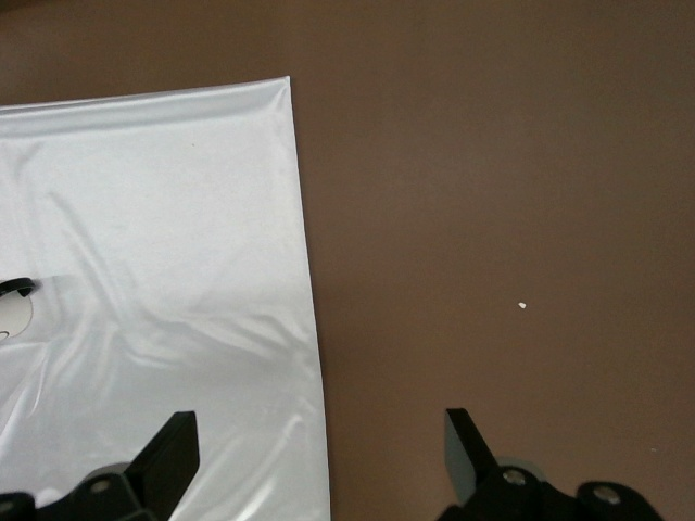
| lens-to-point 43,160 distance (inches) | 24.1 |
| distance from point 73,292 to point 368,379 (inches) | 18.2 |
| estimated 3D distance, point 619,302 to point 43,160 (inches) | 33.8 |
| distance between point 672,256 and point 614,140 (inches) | 7.2 |
